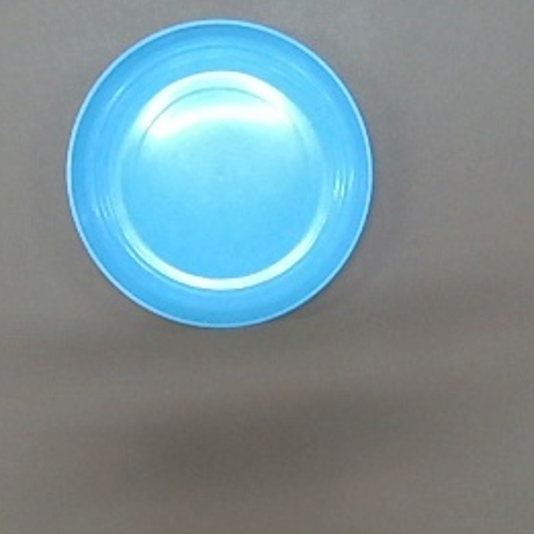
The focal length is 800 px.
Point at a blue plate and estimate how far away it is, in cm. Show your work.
Pixel: (219, 154)
Endpoints: (219, 21), (219, 326)
Apparent size = 326 − 21 = 305 px
Physical size ≈ 19.7 cm
Distance = focal length × physical size ÷ apparent size = 800 × 19.7 ÷ 305 = 51.7 cm
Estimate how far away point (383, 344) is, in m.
0.553
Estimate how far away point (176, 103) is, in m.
0.524
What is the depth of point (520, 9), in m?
0.515
